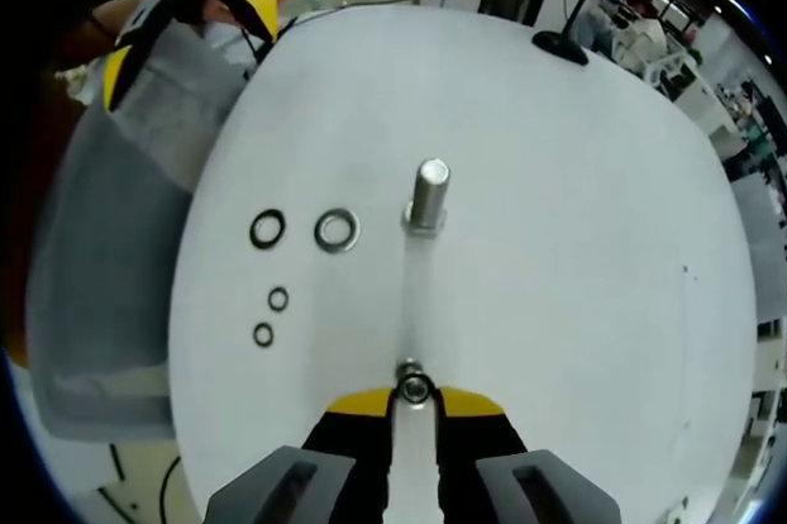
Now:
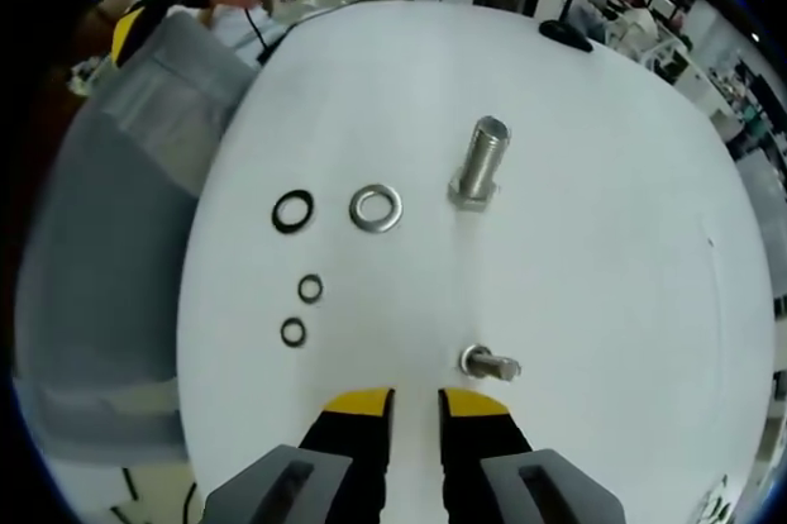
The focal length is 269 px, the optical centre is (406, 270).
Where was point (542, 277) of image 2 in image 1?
[484, 302]
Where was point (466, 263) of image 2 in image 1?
[412, 286]
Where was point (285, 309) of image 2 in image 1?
[257, 315]
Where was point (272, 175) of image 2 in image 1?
[252, 192]
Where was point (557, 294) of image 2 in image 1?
[498, 319]
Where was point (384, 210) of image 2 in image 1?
[344, 233]
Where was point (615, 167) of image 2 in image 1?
[586, 192]
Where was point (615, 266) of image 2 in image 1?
[567, 294]
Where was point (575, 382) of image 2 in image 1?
[510, 400]
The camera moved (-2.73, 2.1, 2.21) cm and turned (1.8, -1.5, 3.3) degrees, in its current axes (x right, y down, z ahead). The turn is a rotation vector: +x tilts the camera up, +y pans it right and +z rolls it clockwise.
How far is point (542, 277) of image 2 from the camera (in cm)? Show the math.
Same point in image 1: (484, 302)
Lens distortion: too large to triangulate
Depth by eye ~ 16.3 cm
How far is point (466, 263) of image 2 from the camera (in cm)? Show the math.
Same point in image 1: (412, 286)
Lens distortion: small
With the camera's turn undone = (412, 286) rotated by (-1.8, 1.5, -3.3) degrees = (420, 294)
Shift in x = 420 - 466 = -46 px
Pixels from centre = 420 - 406 = 14 px
Depth = (focal length * move right - pixels from centre * move ahead) / shift = (269 * (-2.73) - 14 * 2.21) / (-46) = (-734.37 - 30.94) / (-46) = -765.31 / (-46) = 16.6 cm
